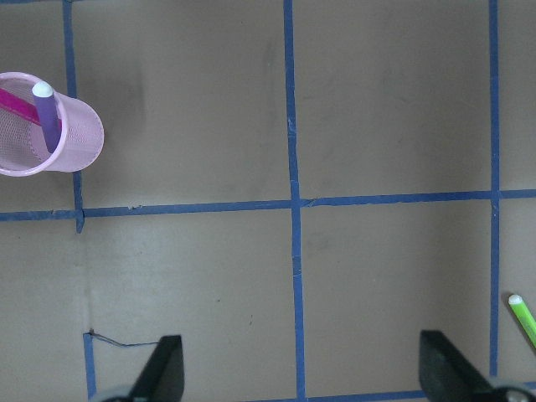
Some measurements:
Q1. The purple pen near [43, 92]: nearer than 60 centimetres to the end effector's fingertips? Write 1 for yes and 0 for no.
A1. 1

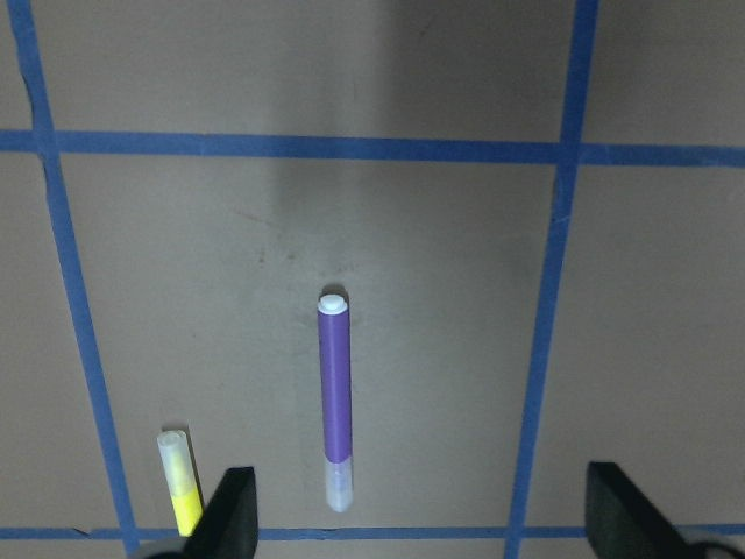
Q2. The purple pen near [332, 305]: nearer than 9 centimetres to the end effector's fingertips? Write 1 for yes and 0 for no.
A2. 0

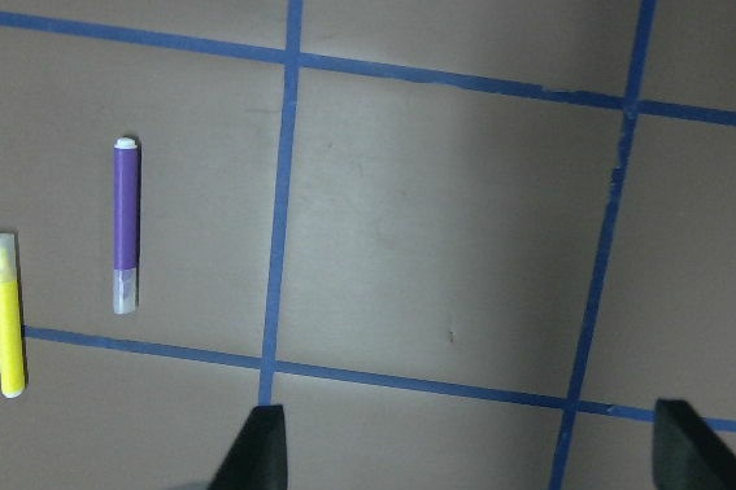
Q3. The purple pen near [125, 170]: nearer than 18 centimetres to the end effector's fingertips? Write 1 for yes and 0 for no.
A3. 0

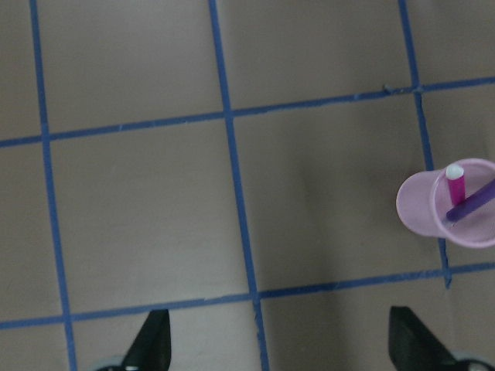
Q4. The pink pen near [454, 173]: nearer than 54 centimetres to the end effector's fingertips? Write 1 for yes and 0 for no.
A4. 1

